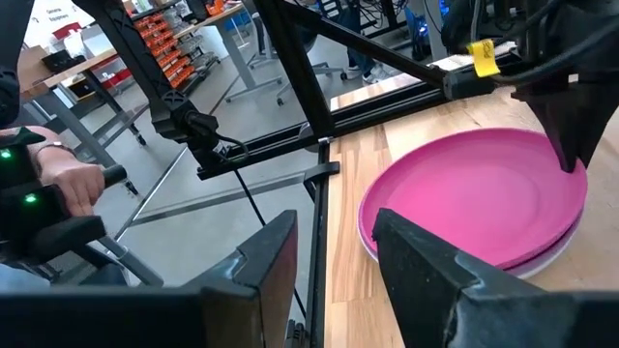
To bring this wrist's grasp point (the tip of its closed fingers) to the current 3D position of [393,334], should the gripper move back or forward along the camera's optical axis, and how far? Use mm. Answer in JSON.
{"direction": "forward", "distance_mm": 151}

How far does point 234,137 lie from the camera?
2613 millimetres

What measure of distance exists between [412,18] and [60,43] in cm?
268.4

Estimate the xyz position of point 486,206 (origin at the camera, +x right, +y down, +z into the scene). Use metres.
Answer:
(0.166, 0.032, 0.290)

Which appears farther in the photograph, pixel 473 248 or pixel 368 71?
pixel 368 71

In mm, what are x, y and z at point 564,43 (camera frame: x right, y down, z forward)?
(169, -85, 206)

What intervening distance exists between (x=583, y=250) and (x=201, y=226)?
179.8cm

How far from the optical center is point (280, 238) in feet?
0.266

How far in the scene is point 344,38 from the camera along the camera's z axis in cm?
47.0

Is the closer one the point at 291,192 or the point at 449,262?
the point at 449,262

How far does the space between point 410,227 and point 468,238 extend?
0.730 ft

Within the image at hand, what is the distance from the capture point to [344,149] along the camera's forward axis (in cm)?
52.4

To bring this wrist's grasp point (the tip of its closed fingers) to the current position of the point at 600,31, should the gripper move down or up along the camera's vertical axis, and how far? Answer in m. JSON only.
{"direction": "up", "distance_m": 0.102}

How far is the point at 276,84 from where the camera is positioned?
3355mm

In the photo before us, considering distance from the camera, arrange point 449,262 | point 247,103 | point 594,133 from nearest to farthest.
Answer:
point 449,262, point 594,133, point 247,103

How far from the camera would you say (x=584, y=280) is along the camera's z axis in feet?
0.777

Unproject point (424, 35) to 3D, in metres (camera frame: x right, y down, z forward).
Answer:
(0.892, -1.051, 2.406)

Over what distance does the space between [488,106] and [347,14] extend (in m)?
1.668

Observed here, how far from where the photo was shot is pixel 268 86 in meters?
3.408

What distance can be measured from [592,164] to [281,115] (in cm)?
237.4

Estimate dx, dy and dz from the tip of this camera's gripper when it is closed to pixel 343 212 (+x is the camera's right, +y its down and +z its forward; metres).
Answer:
(0.035, 0.033, 0.295)

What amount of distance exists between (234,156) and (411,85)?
1.214 ft

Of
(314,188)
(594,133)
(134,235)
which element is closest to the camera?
(594,133)

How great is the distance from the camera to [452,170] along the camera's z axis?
34.6cm

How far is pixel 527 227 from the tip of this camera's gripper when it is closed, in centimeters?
21.9

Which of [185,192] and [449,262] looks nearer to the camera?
[449,262]

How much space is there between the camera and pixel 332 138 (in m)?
0.563
